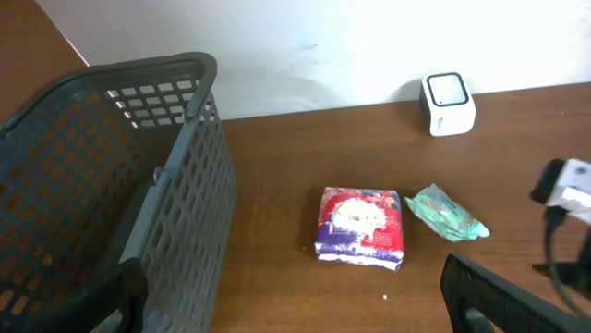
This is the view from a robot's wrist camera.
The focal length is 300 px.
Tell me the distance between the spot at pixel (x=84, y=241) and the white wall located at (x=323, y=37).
Straight line: 0.607 m.
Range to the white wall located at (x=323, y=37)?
Close to 0.647 m.
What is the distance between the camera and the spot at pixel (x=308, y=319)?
I'd estimate 0.446 m.
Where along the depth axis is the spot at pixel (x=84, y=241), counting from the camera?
That's 0.517 m.
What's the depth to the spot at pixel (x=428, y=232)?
About 0.507 m.
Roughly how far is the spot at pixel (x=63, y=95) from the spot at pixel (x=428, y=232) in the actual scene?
~0.647 m
